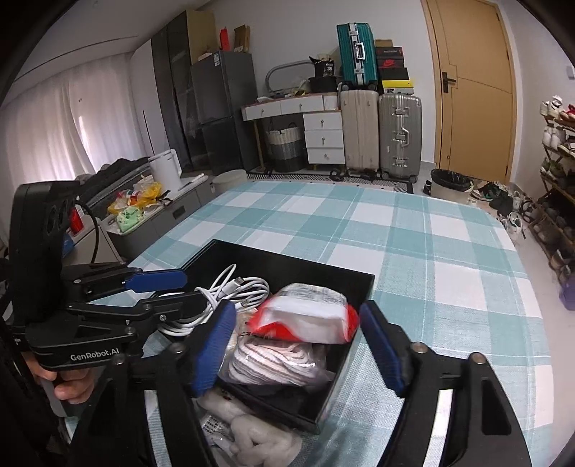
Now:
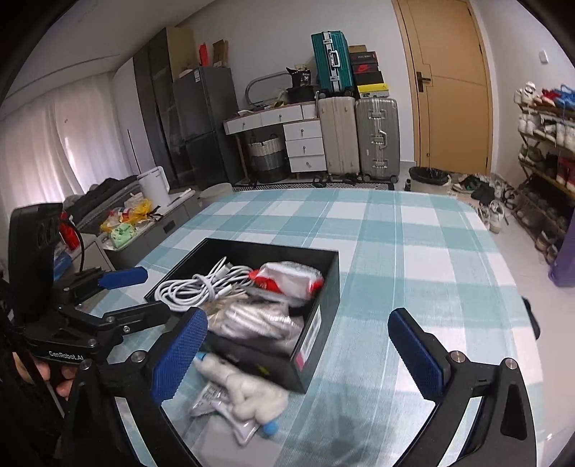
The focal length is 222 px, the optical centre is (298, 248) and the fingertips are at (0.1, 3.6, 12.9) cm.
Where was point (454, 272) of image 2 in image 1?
[485, 298]
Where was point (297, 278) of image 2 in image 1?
[327, 319]
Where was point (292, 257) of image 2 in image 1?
[317, 275]
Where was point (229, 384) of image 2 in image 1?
[235, 427]
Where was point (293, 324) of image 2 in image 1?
[320, 371]
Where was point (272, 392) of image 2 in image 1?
[286, 442]
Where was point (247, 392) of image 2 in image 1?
[257, 438]
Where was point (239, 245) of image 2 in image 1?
[253, 253]
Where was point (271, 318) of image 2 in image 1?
[293, 364]
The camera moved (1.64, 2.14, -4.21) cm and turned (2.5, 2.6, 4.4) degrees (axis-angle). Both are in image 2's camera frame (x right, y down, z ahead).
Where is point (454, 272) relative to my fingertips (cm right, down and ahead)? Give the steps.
Same point in image 1: (485, 298)
Lens distortion: too large to triangulate
Depth ≈ 25.1 cm
Right of the camera ≈ 21.8 cm
Down from the camera ≈ 3.3 cm
From the fingertips = (right, down, depth) - fingertips = (21.8, 3.3, 25.1) - (0.1, 3.6, 12.9) = (21.7, -0.3, 12.2) cm
Between the fingers? no
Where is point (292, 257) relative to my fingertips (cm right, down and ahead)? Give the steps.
Same point in image 1: (317, 275)
Lens distortion: small
Without the rotation = (317, 275) rotated by (-2.5, -2.6, -4.4) degrees = (309, 284)
Shift in y = 284 - 257 = 27 px
Pixels from centre = 284 - 248 = 36 px
Depth = (focal length * move down - pixels from centre * move ahead) / shift = (222 * 2.14 - 36 * (-4.21)) / 27 = (475.08 - (-151.56)) / 27 = 626.64 / 27 = 23.2 cm
Right of the camera = (x - centre x) * depth / focal length = (292 - 298) * 23.2 / 222 = -0.6 cm
Down from the camera = (y - centre y) * depth / focal length = (257 - 248) * 23.2 / 222 = 0.9 cm
From the fingertips = (right, down, depth) - fingertips = (-0.6, 0.9, 23.2) - (0.1, 3.6, 12.9) = (-0.7, -2.7, 10.3) cm
Between the fingers? no
